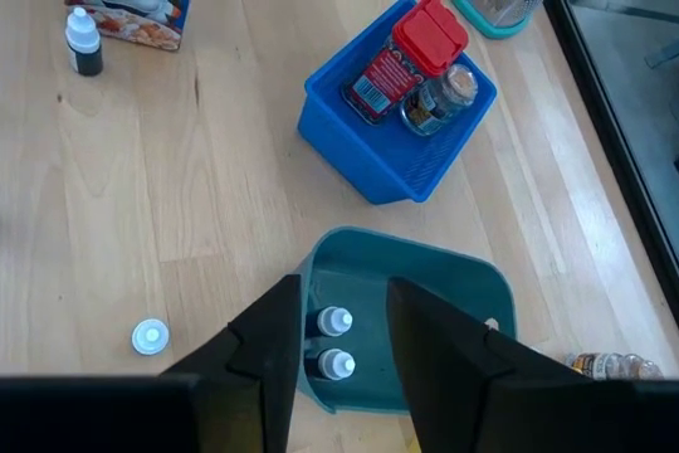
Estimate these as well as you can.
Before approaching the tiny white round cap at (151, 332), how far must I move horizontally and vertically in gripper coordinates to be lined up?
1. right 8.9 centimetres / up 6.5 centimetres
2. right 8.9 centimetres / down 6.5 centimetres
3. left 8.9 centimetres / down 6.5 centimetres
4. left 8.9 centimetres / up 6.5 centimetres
3.
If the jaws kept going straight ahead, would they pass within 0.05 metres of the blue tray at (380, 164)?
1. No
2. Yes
2.
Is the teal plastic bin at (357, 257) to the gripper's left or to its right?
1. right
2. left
1.
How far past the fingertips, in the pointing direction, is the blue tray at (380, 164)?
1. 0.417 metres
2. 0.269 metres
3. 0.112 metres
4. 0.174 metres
4.
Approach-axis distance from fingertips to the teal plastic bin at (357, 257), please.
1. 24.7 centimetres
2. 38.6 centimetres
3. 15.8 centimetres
3.
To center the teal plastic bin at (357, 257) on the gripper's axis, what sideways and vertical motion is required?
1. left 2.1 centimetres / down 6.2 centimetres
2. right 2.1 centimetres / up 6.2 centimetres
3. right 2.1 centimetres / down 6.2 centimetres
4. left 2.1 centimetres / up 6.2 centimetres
3.
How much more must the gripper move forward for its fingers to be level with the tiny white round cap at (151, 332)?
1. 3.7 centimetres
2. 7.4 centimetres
2.
